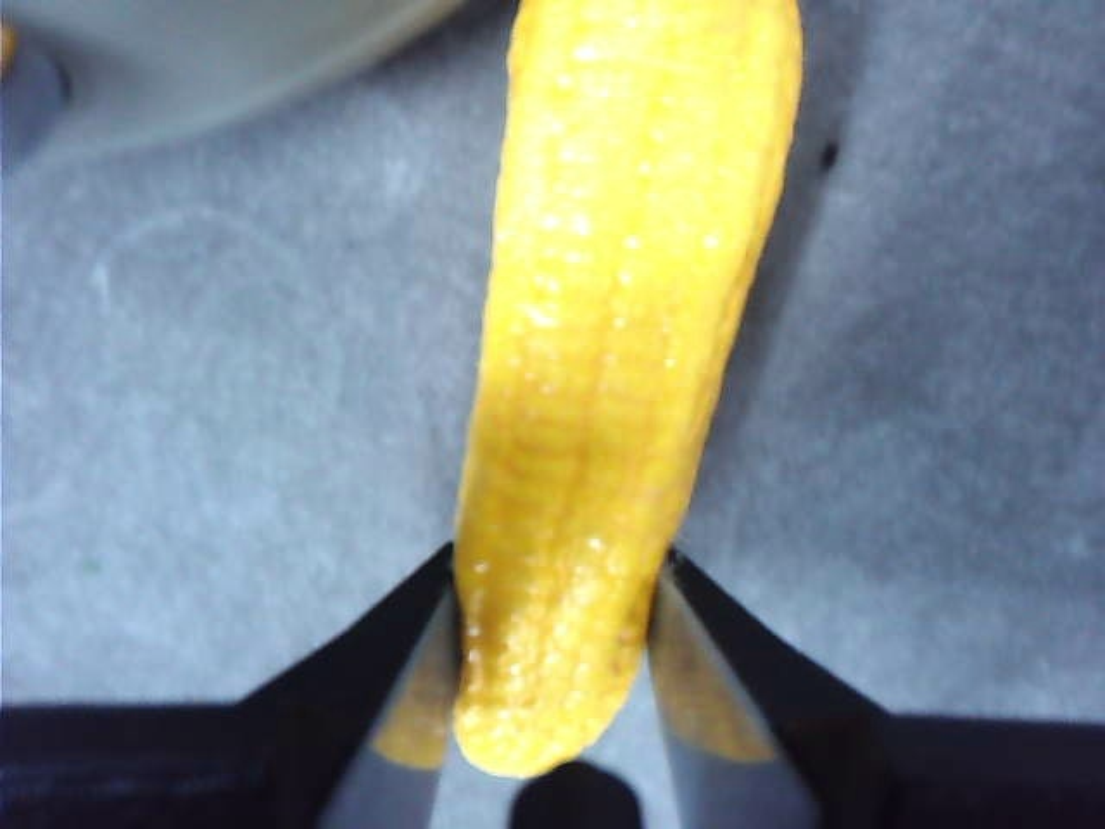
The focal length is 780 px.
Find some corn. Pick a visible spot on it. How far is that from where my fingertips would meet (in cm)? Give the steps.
Where the fingertips would meet: pixel (565, 562), depth ≈ 13.4 cm
Corn: pixel (605, 398), depth ≈ 10.3 cm
Forward = object depth − fingertip depth = 10.3 − 13.4 = -3.1 cm
Right of the fingertips ≈ 0.5 cm
Down from the fingertips ≈ -2.8 cm
Straight-line distance = √(forward² + right² + down²) = √((-3.1)² + 0.5² + (-2.8)²) = 4.2 cm
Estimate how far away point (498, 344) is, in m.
0.105
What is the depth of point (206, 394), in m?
0.154
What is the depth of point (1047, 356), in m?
0.129
